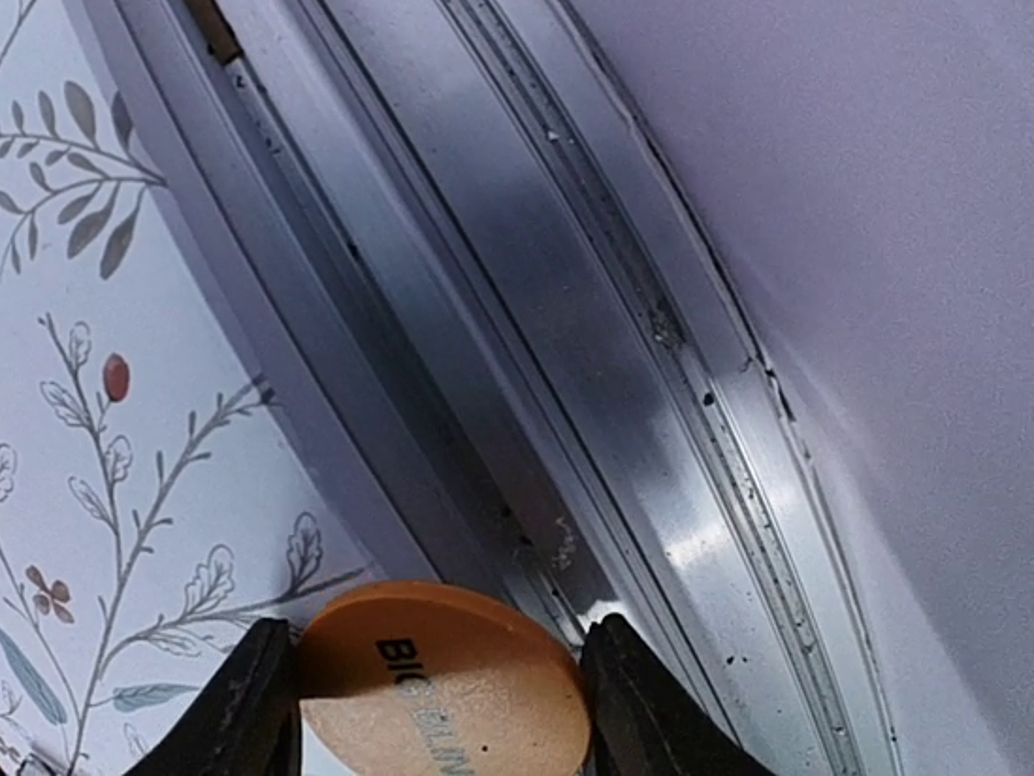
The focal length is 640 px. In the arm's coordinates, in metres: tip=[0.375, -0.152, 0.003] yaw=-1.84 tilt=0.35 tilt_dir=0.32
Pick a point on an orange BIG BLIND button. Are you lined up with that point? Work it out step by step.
Orange BIG BLIND button: pixel (428, 680)
Spot straight below the gripper: (442, 648)
Offset right in the picture ≈ 0.001 m
Offset up in the picture ≈ 0.007 m (measured in the arm's xy plane; from this camera angle, the point appears below the landing spot)
Picture right, in the arm's axes = (cos(yaw), sin(yaw)) = (cos(-1.84), sin(-1.84)) = (-0.266, -0.964)
Picture up, in the arm's axes = (-sin(yaw), cos(yaw)) = (0.964, -0.266)
Move = offset right * picture right + offset up * picture up = 0.001 * (-0.266, -0.964) + 0.007 * (0.964, -0.266) = (0.006, -0.003) m
Target = tip + move = (0.375, -0.152) + (0.006, -0.003) = (0.381, -0.155) m
Distance to move = sqrt(0.006^2 + (-0.003)^2) = 0.007 m
Lined up (within 0.02 m)? 0.007 < 0.02, so yes
